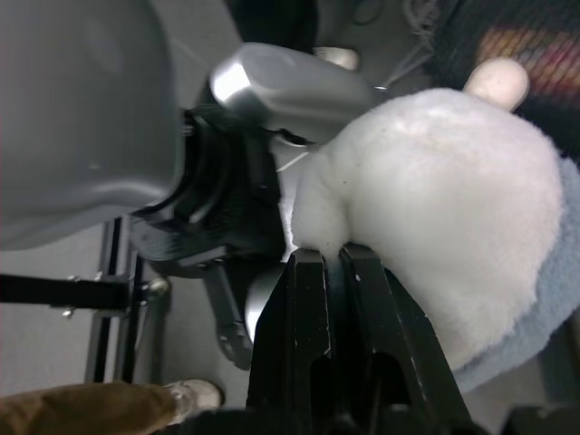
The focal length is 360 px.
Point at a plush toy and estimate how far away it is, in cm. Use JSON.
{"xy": [453, 181], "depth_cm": 8.9}
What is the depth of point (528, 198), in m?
0.085
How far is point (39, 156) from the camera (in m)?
0.145
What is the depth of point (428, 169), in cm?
9.1
